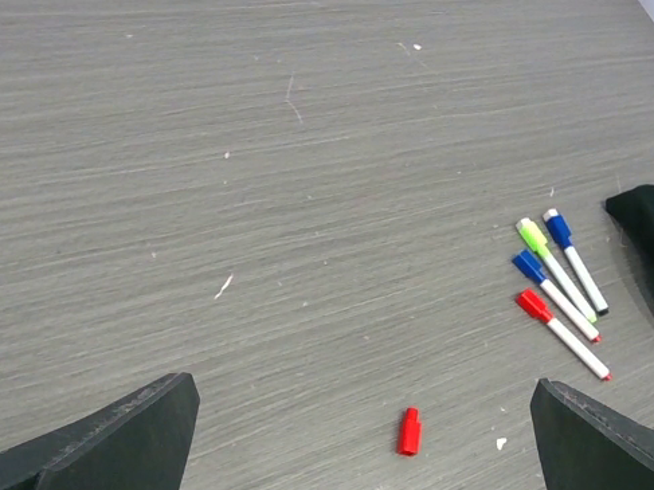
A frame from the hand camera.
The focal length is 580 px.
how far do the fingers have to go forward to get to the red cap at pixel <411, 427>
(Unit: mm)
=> Still 128 mm.
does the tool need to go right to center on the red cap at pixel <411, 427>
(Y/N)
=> Y
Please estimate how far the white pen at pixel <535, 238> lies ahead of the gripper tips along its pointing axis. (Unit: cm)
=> 31.9 cm along the approach axis.
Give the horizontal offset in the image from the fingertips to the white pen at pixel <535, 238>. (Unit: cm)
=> Close to 15.3 cm right.
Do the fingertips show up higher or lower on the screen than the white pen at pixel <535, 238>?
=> In the picture, the fingertips appear lower than the white pen at pixel <535, 238>.
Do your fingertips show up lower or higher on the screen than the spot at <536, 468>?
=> The fingertips are higher in the photo.
